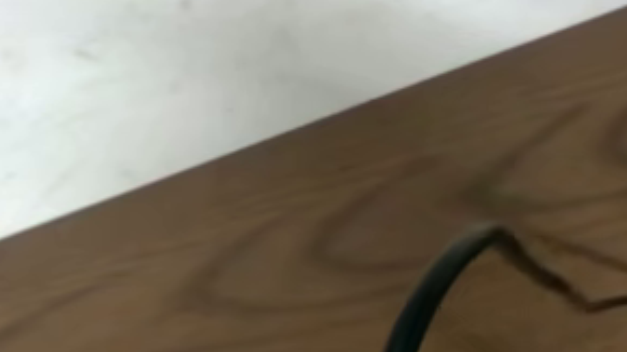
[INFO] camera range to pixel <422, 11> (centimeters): 45
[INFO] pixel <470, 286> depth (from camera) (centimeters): 42
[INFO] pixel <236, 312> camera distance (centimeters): 46
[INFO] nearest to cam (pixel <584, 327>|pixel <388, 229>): pixel <584, 327>
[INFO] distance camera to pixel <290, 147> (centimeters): 51
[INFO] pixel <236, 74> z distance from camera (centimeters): 46
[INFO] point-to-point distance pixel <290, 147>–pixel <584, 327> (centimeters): 24
